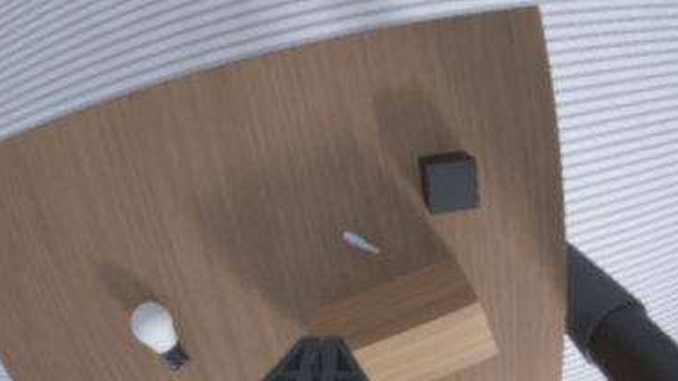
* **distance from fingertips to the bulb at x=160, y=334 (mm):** 301
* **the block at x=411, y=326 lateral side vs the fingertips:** right
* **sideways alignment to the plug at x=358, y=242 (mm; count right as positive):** 16
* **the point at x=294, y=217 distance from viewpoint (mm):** 366
